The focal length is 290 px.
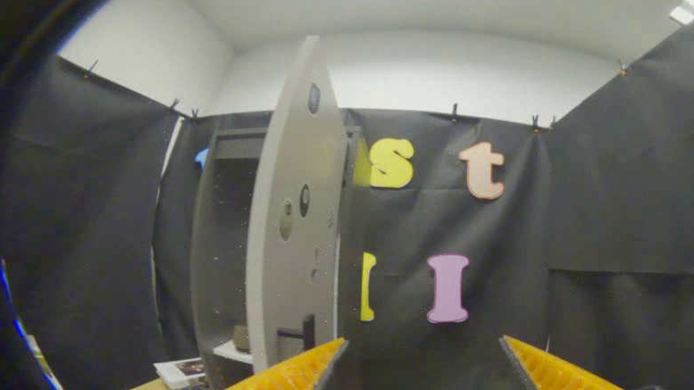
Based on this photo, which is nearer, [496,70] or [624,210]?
[624,210]

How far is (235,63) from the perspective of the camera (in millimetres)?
1816

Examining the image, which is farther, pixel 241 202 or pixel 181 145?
pixel 181 145

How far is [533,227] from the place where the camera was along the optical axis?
1014mm

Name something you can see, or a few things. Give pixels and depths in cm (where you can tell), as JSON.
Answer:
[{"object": "small printed box", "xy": [179, 372]}, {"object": "grey shoe cabinet", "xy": [225, 244], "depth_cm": 77.0}, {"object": "dark handle", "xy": [302, 335]}]

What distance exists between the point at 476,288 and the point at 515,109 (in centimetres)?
101.9

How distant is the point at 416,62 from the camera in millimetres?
1453

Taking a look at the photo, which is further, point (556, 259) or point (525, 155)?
point (525, 155)

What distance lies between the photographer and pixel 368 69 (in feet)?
4.908

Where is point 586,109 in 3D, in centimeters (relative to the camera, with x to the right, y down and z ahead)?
(85.5, -43.0, 79.5)

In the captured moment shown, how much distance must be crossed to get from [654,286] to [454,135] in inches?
41.27

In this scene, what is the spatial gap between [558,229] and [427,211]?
544 mm

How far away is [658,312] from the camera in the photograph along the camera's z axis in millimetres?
361

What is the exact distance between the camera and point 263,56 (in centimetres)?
176.4

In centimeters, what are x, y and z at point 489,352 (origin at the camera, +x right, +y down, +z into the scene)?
(54.4, 71.8, 90.3)

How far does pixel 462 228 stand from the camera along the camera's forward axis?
3.560 ft

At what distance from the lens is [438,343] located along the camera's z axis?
0.963 m

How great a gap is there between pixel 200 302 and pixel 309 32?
1928mm
